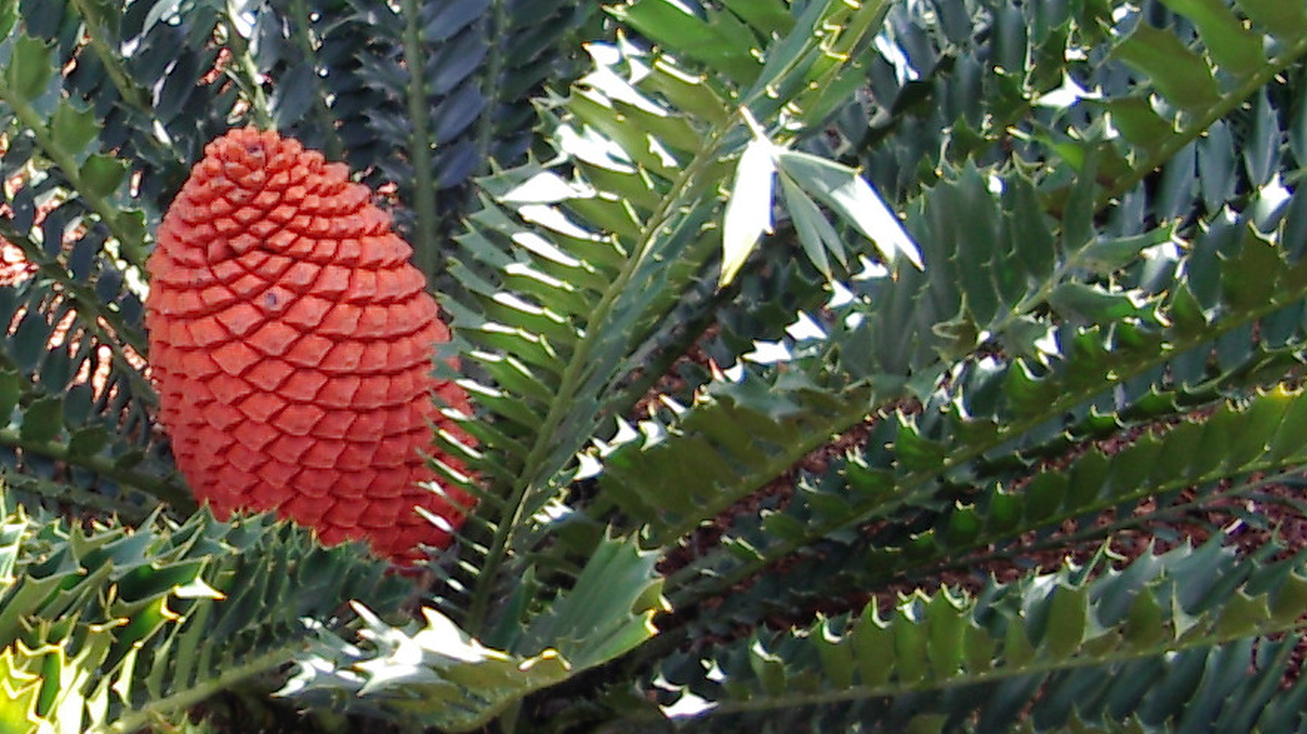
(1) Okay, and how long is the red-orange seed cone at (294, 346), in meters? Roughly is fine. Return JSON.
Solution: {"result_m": 0.3}
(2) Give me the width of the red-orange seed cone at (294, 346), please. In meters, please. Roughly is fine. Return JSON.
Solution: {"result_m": 0.2}
